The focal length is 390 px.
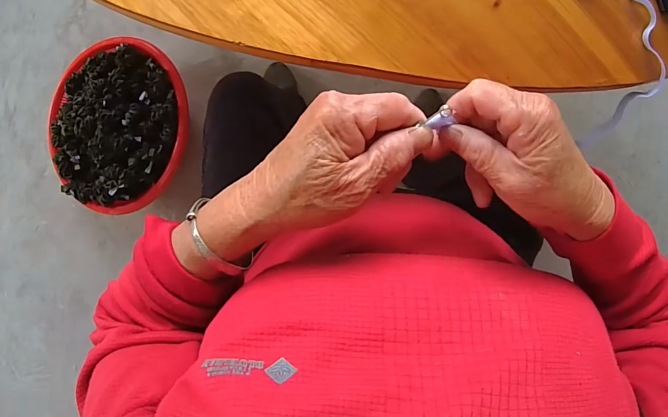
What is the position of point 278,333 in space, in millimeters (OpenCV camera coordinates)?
(-30, 67, 199)

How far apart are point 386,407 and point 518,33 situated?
0.855 ft

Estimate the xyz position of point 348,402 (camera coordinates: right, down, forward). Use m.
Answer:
(0.005, 0.092, 0.167)

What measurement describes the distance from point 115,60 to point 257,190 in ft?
2.76

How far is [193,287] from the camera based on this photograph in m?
0.25

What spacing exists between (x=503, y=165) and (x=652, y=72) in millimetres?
213

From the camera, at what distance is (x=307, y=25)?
0.795ft

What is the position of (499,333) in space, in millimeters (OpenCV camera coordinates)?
(91, 74, 199)

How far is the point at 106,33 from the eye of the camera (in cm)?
93.6

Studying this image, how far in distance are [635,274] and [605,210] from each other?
0.250 ft

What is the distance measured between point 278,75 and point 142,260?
72.1 centimetres

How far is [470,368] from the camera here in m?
0.18

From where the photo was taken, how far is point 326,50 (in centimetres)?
24.5

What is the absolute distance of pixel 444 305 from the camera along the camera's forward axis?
21.2 cm

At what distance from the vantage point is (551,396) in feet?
0.55

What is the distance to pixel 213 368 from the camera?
18.5cm

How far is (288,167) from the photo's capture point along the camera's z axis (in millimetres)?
202

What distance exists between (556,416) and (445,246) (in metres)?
0.15
